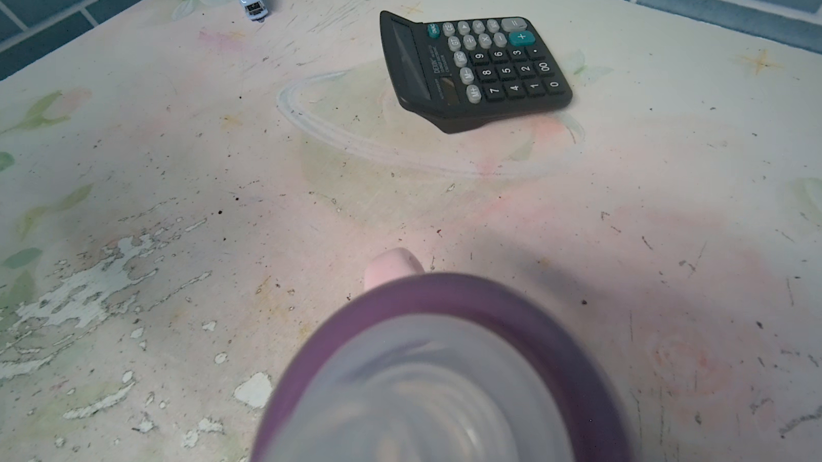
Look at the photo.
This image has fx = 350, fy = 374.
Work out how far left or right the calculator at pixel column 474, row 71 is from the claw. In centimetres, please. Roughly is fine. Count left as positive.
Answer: -3
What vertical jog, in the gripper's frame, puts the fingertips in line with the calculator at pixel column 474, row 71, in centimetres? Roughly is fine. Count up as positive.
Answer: 7
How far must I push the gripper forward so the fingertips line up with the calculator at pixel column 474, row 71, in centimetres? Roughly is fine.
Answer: 25
